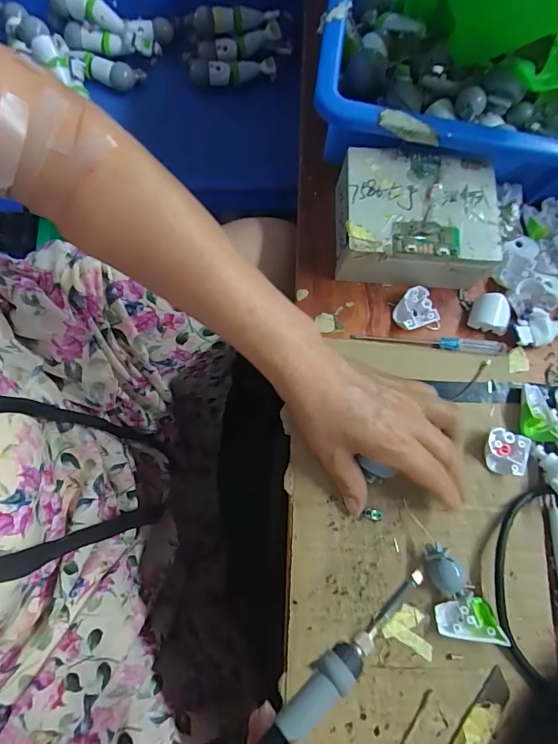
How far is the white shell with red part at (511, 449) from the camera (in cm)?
32.5
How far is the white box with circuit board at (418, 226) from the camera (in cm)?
35.2
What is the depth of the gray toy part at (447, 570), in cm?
30.2
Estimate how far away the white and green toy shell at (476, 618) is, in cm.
29.6
